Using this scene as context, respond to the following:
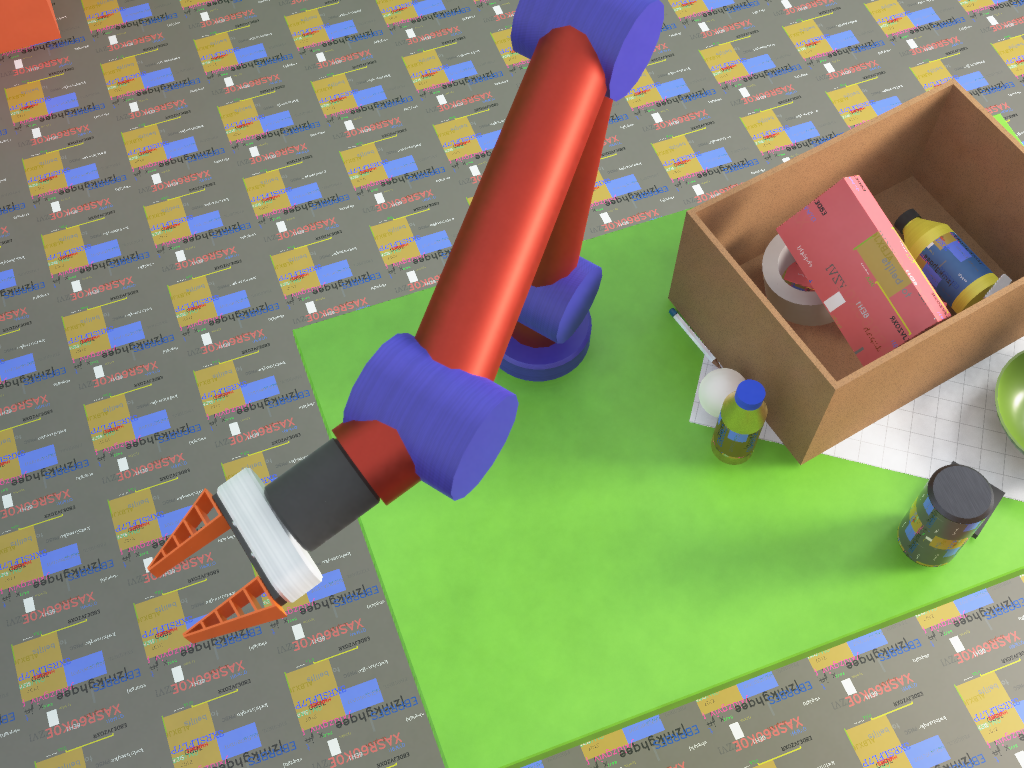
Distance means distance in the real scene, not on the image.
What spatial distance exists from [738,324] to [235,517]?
64.6 centimetres

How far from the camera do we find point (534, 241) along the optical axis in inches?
41.99

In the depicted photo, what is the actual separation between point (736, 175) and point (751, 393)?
1317 mm

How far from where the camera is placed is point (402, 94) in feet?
8.791

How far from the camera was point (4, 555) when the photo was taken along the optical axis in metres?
2.163

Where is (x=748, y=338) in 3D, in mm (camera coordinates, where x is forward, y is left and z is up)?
(1421, -258, 50)

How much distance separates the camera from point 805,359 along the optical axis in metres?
1.329

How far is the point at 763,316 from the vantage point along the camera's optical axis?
1.367 m

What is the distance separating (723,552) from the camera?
139.8 cm

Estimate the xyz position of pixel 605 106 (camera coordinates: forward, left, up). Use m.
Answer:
(1.209, -0.087, 0.258)

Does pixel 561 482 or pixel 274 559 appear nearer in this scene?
pixel 274 559

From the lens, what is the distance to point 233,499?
1.019 m

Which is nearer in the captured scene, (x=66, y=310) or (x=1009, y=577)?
(x=1009, y=577)

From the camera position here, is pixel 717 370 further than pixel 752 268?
No

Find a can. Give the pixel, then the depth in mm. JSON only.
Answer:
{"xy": [945, 515], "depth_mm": 1292}

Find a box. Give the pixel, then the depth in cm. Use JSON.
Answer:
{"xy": [862, 270], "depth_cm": 138.2}

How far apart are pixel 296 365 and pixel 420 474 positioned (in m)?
1.390

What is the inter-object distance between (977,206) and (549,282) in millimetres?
566

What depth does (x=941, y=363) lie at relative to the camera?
4.719 ft
